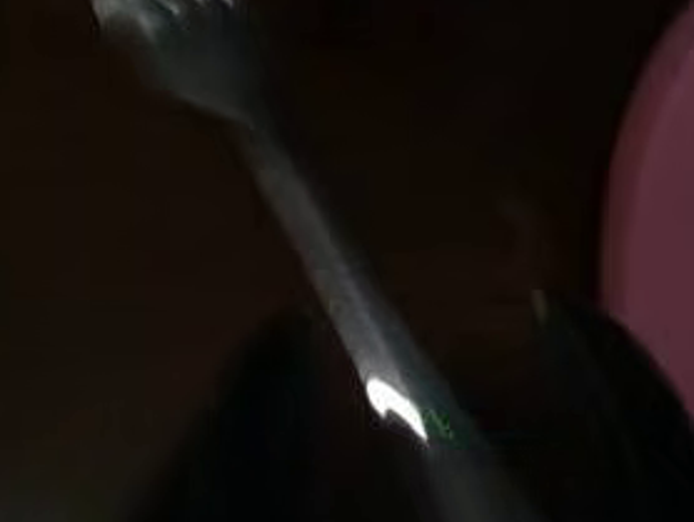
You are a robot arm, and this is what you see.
From the viewpoint of this shot, is the spot at <190, 158> under 53 cm away? Answer in JSON.

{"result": true}

Tell me if the spot at <258, 226> is beyond 10 cm from the camera. Answer in JSON.

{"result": true}

What's the 3D distance the spot at <190, 158> to the spot at <537, 31>? (Unit: cm) Answer in JSON.

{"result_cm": 8.1}

Camera distance of the spot at <670, 11>? (Unit: cm) Answer in JSON.

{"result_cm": 22.7}

How far away from the viewer does the spot at <537, 31> sit? (Unit: cm) Answer in JSON.

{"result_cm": 22.4}

Depth estimate for the spot at <520, 26>, please. (Unit: cm) Answer in JSON.

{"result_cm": 22.4}

